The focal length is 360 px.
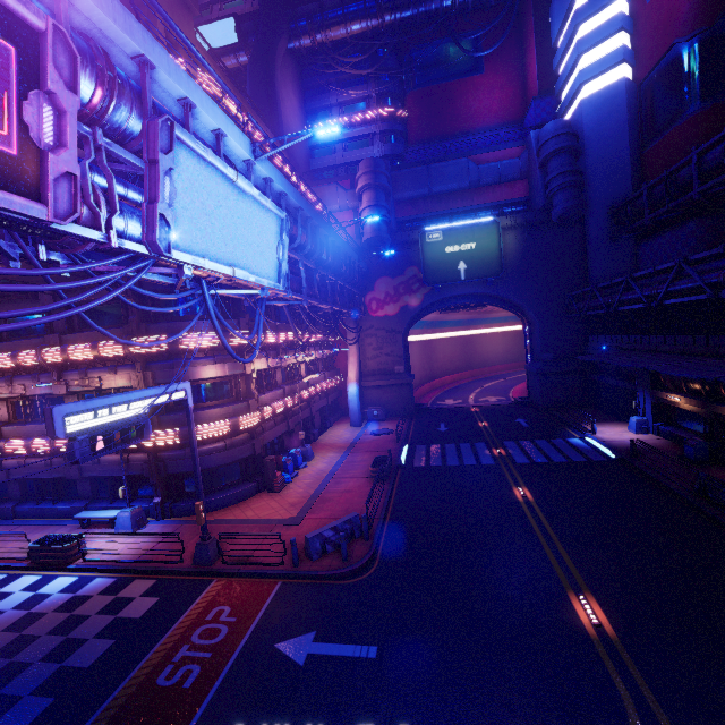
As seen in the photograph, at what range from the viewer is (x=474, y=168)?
36.4m

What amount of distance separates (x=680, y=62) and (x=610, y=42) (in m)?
8.62

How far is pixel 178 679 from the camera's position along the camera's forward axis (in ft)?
31.1

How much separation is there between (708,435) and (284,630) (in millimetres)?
23805

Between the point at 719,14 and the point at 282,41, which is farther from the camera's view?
the point at 282,41

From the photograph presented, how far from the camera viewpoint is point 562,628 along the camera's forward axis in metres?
9.87

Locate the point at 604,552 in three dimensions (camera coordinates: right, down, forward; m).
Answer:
(8.60, 6.74, 12.88)

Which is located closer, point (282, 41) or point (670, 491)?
point (670, 491)

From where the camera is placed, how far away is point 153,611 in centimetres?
1220

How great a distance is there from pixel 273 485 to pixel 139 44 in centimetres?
1901

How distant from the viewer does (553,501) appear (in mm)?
16938

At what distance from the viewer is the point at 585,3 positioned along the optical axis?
31109mm

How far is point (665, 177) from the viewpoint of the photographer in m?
23.7

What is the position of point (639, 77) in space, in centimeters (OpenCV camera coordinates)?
(2211, -2274, 2894)

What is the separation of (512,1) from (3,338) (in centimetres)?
6024

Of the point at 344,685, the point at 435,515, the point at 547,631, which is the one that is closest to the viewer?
the point at 344,685

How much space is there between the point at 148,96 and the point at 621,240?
3551 cm

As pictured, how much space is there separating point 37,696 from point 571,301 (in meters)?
40.3

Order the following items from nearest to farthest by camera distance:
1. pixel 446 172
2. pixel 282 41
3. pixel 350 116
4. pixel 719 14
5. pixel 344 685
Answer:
1. pixel 344 685
2. pixel 719 14
3. pixel 446 172
4. pixel 282 41
5. pixel 350 116

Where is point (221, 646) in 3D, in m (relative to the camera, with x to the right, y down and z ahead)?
(-4.06, 8.16, 10.43)

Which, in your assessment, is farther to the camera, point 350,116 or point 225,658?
point 350,116

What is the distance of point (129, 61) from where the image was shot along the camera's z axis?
27.9 feet

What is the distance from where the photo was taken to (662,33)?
25.9 metres
